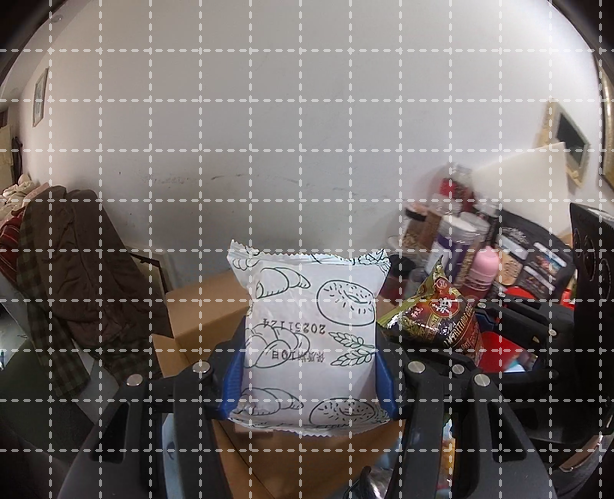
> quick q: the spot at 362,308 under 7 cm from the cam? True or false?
false
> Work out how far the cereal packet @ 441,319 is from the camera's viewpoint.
roughly 11.2 cm
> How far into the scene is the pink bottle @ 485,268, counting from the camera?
roughly 36.3 cm
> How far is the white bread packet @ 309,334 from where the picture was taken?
roughly 8.7 cm
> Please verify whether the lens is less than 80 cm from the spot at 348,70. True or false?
true
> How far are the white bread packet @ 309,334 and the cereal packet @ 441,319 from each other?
roughly 7.8 cm
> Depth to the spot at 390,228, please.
roughly 51.9 cm
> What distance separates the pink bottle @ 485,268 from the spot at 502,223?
roughly 12.3 cm
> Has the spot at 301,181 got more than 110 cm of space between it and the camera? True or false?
false
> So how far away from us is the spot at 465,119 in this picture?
roughly 34.7 cm
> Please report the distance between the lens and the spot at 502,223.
roughly 37.7 cm
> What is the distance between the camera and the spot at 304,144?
roughly 46.4 cm
